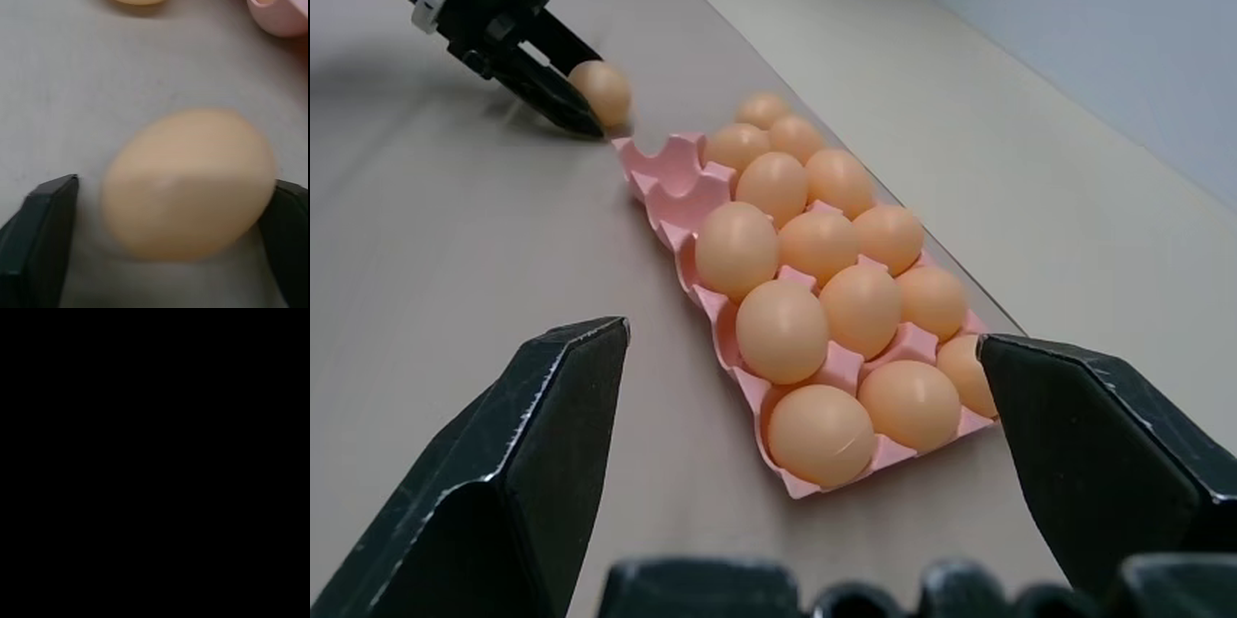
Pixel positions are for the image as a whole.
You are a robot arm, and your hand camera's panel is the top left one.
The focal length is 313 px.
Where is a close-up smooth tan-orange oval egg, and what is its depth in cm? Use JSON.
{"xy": [190, 186], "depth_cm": 7.3}
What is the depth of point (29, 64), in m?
0.12
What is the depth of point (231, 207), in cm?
7.6
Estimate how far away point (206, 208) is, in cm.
7.4
